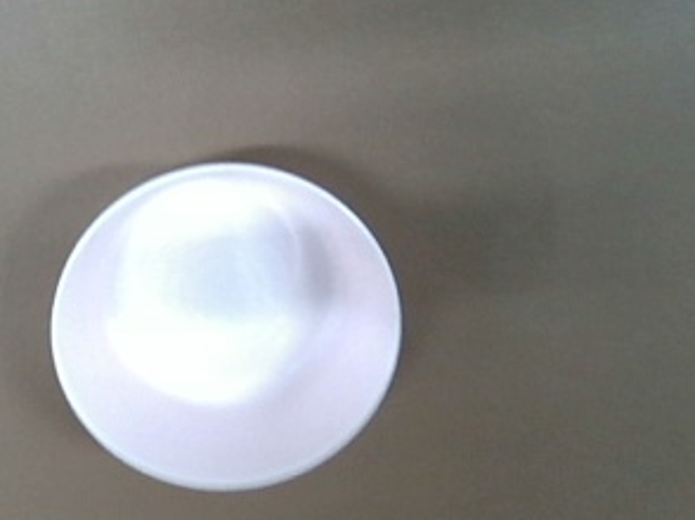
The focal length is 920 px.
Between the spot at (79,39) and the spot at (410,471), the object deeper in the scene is the spot at (410,471).
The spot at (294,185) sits thirty-two centimetres from the camera.
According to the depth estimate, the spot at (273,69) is thirty-three centimetres from the camera.
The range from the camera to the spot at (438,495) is thirty-nine centimetres.
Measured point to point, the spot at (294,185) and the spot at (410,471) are thirteen centimetres apart.
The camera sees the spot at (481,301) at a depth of thirty-six centimetres.
